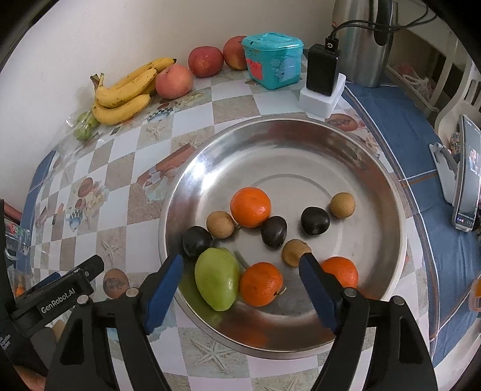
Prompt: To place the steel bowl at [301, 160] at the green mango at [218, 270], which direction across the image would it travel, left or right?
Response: left

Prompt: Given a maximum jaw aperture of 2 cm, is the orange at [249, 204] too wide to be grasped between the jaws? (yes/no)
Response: yes

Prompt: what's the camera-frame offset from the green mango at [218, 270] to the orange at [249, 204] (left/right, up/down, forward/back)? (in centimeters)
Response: right by 2.5 cm, up by 5.1 cm, forward by 1.9 cm

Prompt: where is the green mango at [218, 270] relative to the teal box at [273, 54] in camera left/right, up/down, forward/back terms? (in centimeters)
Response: left by 6.4 cm, down by 26.3 cm, back by 5.6 cm

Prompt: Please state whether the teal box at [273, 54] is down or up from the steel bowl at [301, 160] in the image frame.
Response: up

